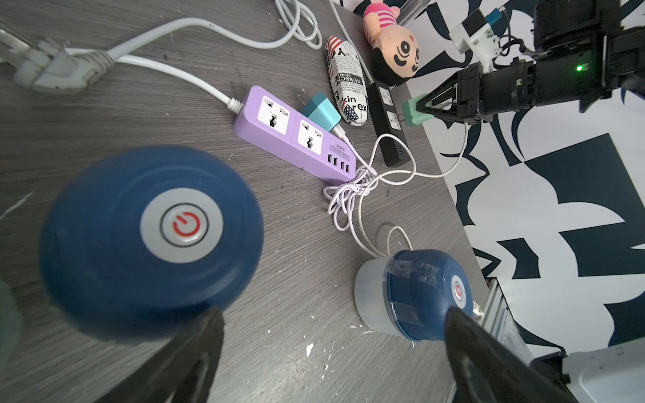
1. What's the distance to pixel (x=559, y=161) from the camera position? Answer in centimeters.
around 48.2 centimeters
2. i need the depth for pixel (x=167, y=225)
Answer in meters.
around 0.092 meters
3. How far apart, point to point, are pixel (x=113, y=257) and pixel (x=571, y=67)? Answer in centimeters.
around 42.6 centimeters
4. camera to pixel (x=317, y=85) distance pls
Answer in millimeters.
around 367 millimeters
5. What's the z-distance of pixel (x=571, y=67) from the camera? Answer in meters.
around 0.247 meters
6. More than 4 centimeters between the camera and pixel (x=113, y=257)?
yes
